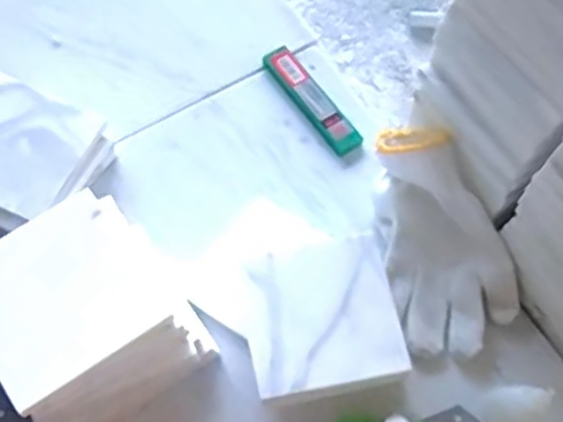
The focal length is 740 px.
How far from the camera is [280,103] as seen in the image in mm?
632

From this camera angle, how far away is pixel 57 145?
1.900 ft

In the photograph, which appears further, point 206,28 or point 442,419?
point 206,28

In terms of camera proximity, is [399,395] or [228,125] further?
[228,125]

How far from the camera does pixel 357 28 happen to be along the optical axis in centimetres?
68.4

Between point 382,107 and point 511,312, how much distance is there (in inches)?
8.46

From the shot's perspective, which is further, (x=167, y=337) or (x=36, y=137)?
(x=36, y=137)

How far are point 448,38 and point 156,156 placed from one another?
266mm

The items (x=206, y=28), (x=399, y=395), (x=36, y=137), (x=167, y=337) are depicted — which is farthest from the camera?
(x=206, y=28)

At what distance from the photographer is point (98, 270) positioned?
444 millimetres

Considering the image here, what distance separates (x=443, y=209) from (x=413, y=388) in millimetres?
132

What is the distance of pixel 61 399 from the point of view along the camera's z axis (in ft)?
1.388

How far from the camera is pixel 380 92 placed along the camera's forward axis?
0.657 metres

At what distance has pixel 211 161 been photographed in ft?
2.035

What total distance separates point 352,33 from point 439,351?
30.5cm

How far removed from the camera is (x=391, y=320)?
0.487 metres

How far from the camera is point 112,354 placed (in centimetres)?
42.2

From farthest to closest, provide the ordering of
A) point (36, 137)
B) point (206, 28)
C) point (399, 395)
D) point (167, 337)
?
point (206, 28), point (36, 137), point (399, 395), point (167, 337)

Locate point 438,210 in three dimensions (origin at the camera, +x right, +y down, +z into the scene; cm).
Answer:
(11.5, 0.0, 54.6)

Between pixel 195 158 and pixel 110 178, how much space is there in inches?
2.82

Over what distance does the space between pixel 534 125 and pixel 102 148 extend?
32.9 centimetres

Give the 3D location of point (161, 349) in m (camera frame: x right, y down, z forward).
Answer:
(-0.074, 0.085, 0.452)

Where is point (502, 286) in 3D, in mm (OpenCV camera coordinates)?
(160, 54, 533)
